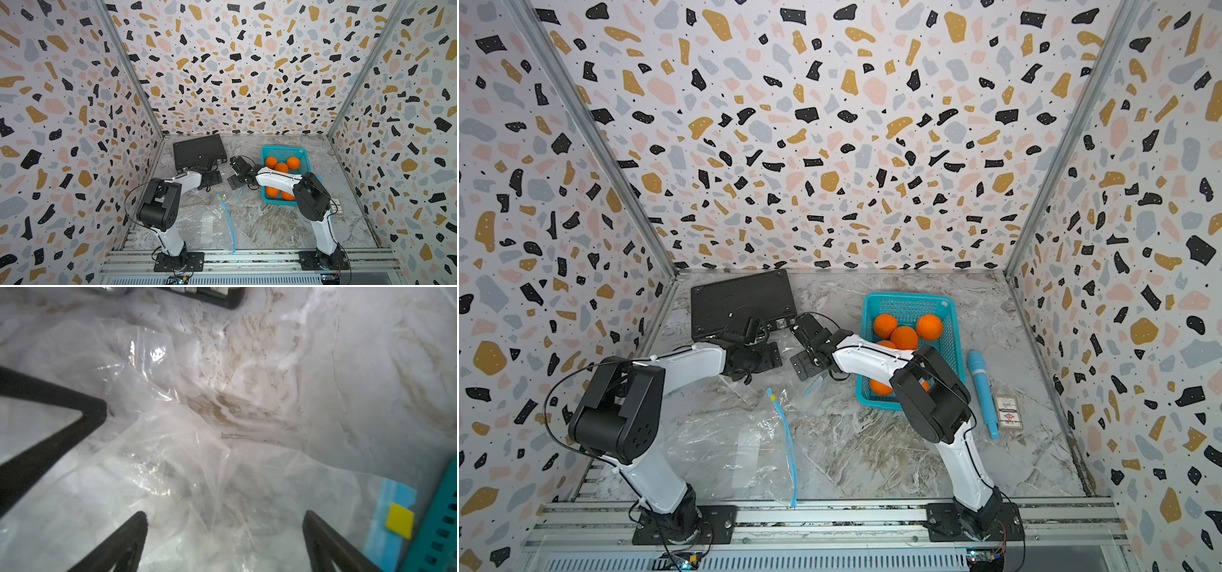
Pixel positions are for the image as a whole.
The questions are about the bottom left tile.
forward reach from the fingertips to the yellow slider near (398, 524) = 1.0 inches.
required lateral move for the yellow slider near (398, 524) = Right.
Wrist camera up/down from the tool axis toward the yellow slider near (398, 524) = Down.
